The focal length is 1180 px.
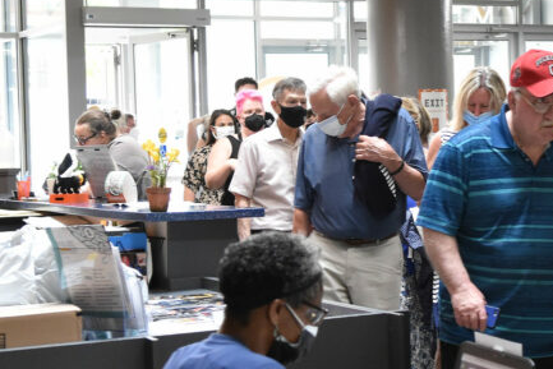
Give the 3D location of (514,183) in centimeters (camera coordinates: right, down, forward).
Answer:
(65, 0, 321)

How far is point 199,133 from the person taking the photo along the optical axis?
424 inches

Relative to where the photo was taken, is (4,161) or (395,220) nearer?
(395,220)

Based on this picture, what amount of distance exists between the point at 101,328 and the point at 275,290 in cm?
161

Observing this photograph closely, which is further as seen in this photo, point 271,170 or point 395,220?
point 271,170

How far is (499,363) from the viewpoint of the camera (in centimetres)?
230

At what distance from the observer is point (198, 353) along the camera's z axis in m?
2.15

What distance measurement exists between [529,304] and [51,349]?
1.37 m

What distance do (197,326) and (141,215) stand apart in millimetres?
1663

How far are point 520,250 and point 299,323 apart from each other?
3.65 feet

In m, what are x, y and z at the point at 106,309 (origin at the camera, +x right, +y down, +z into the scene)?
(-0.52, 0.38, 3.72)

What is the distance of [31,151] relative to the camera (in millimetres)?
13348

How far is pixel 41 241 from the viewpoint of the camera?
3.90m

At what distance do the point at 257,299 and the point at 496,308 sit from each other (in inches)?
43.5

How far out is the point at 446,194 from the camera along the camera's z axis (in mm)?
3242

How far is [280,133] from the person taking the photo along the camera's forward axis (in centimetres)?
566

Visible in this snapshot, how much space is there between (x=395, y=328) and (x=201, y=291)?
4.94 feet

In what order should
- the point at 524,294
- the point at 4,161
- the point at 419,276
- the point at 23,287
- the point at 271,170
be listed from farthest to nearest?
the point at 4,161
the point at 271,170
the point at 419,276
the point at 23,287
the point at 524,294

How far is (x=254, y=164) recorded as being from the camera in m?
5.62

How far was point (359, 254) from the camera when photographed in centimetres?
470

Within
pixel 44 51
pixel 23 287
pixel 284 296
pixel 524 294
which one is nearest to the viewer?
pixel 284 296

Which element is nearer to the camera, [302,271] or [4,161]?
[302,271]

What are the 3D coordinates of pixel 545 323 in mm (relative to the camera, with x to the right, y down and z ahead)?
(733, 381, 3175)
